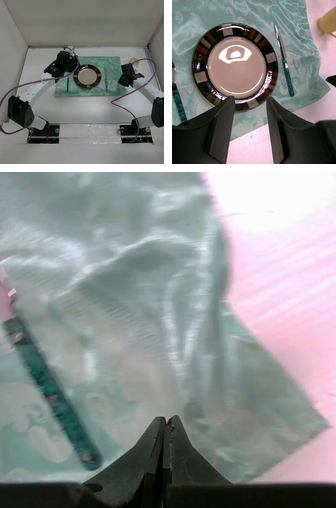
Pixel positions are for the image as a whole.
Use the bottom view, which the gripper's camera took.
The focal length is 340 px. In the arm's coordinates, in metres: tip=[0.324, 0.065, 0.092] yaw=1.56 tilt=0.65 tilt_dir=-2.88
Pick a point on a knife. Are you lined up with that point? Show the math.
Knife: pixel (12, 327)
Going straight down, the gripper lands at: (192, 387)
Offset right in the picture ≈ -0.116 m
Offset up in the picture ≈ 0.037 m
Picture right, in the arm's axes = (cos(yaw), sin(yaw)) = (cos(1.56), sin(1.56)) = (0.011, 1.000)
Picture up, in the arm's axes = (-sin(yaw), cos(yaw)) = (-1.000, 0.011)
Move = offset right * picture right + offset up * picture up = -0.116 * (0.011, 1.000) + 0.037 * (-1.000, 0.011) = (-0.038, -0.116) m
Target = tip + move = (0.324, 0.065) + (-0.038, -0.116) = (0.286, -0.051) m
Length of the move = sqrt((-0.038)^2 + (-0.116)^2) = 0.122 m
Lined up (within 0.02 m)? 0.122 >= 0.02, so no
